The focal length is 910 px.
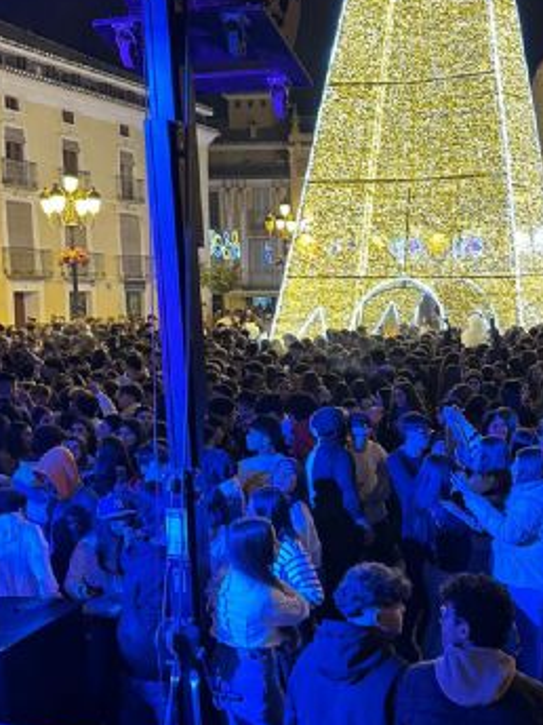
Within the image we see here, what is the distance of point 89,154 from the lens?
33.6 metres

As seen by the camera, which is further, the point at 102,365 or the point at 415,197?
the point at 415,197

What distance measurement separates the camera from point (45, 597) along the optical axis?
4.26 metres

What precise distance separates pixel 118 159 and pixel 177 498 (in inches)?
1307

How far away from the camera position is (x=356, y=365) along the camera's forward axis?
10612 mm

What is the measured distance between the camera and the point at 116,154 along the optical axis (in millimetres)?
34896

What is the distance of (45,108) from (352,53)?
19.4m

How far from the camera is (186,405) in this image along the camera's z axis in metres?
3.36

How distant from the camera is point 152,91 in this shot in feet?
10.7

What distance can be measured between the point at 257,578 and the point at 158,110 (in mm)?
1833

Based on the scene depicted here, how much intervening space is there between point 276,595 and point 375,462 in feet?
7.33

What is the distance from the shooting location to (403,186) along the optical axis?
50.2 feet

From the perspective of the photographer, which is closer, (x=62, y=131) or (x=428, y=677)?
(x=428, y=677)

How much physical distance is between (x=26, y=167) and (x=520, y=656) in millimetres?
28865

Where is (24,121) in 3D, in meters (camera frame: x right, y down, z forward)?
(-8.03, -7.85, 30.92)

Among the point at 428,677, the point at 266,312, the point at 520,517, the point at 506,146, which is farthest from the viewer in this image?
the point at 266,312

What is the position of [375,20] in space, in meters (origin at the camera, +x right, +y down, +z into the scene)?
(1.69, -5.49, 14.79)

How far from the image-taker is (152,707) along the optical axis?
4105 mm

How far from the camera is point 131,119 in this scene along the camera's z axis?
117 ft

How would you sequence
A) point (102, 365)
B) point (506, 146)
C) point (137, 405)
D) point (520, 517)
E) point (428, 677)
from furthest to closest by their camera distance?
point (506, 146)
point (102, 365)
point (137, 405)
point (520, 517)
point (428, 677)

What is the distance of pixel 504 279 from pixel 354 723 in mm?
12822

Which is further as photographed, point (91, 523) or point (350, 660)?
point (91, 523)

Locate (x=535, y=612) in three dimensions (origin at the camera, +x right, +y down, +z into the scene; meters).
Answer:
(1.45, 1.37, 4.82)
